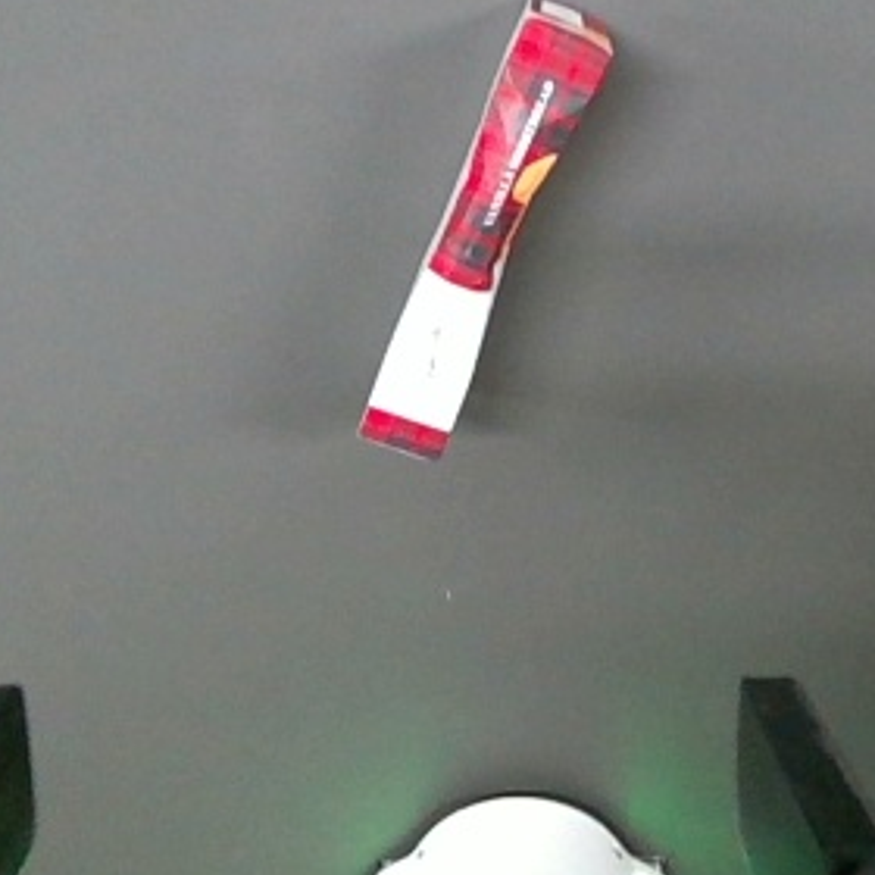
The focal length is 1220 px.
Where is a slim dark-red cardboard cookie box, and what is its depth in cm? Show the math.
Position in the image: (489, 226)
Endpoints: (391, 446), (577, 12)
Apparent size = sqrt((577 - 391)**2 + (446 - 12)**2) = 472 px
Physical size ~ 22.0 cm
Depth = focal length * physical size / apparent size = 1220 * 22.0 / 472 = 56.9 cm
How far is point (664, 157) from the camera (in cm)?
60.0
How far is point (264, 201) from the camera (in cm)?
61.4
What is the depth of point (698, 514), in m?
0.655
